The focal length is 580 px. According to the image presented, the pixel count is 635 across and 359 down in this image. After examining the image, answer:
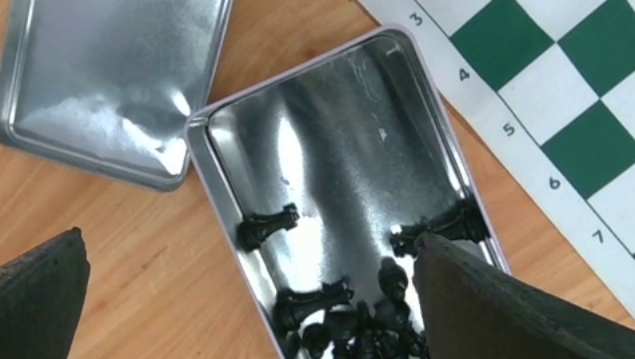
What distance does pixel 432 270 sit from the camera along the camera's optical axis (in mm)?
138

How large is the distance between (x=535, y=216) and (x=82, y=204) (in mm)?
252

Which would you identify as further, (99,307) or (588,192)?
(99,307)

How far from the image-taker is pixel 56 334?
12.0 cm

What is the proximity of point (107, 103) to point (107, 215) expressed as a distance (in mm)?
65

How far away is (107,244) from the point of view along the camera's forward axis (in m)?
0.329

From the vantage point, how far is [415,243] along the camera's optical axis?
318mm

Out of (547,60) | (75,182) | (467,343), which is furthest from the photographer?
(75,182)

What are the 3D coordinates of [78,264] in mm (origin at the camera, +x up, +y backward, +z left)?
(-21, -136, 59)

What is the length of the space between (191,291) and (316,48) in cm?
15.5

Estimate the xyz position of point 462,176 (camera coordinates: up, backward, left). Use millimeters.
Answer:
(1, -304, -73)

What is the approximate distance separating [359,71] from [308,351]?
0.509ft

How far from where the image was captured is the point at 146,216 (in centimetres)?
32.6

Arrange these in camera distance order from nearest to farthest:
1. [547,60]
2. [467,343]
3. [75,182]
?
1. [467,343]
2. [547,60]
3. [75,182]

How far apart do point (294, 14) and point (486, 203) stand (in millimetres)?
143

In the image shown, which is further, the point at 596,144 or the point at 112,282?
the point at 112,282

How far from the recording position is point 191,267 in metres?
0.328

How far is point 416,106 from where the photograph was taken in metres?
0.308

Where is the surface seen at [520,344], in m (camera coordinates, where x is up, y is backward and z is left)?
(-0.026, -0.096, -0.032)

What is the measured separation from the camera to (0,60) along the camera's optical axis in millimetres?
313

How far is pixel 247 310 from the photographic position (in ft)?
1.085

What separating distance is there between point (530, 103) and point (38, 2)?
0.891 feet
